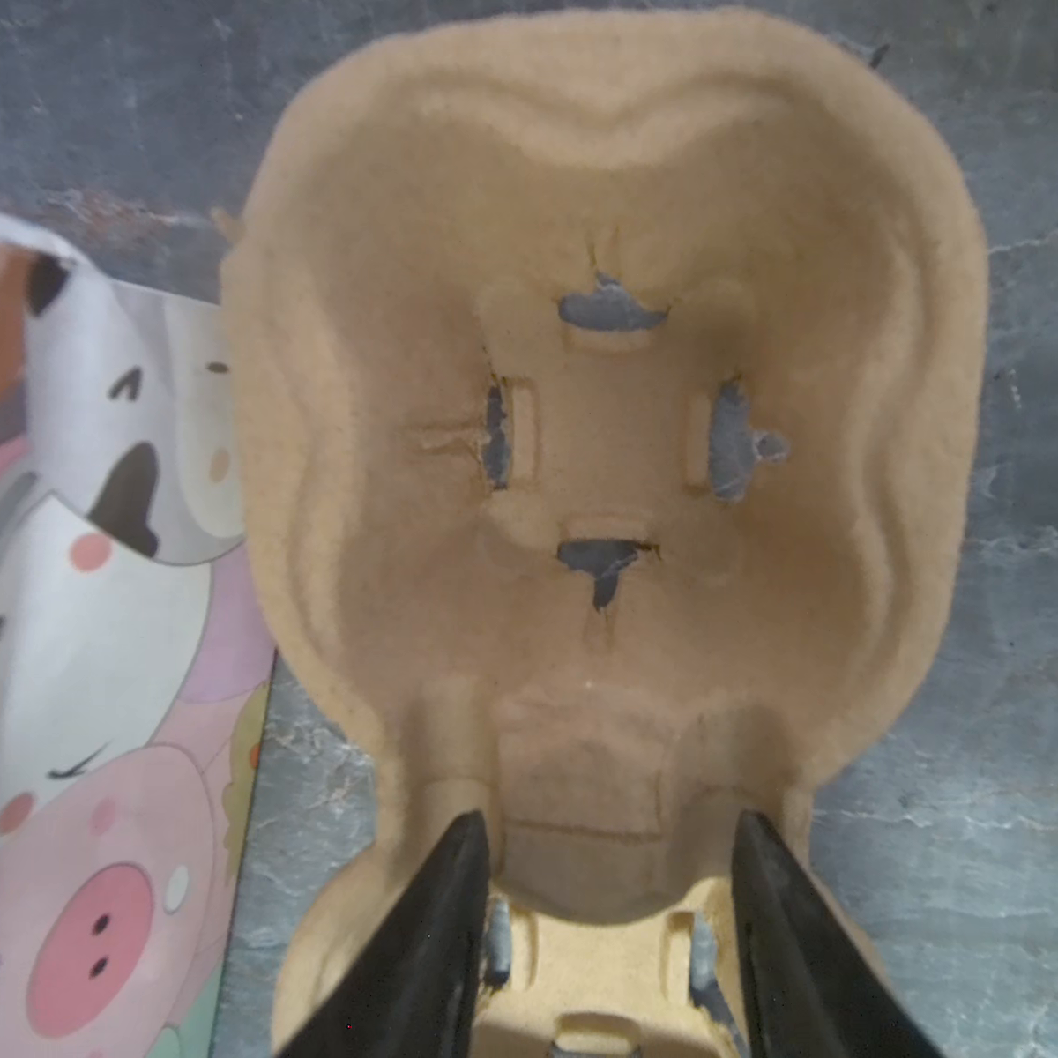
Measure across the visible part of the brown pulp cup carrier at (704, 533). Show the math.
Physical size ≈ 10.2 cm
Opposite edges: (248, 539), (961, 531)
Size in the image = √((961 - 248)² + (539 - 531)²) = 713 px
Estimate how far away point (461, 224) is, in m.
0.096
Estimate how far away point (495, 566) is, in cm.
12.3
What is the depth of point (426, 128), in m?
0.081
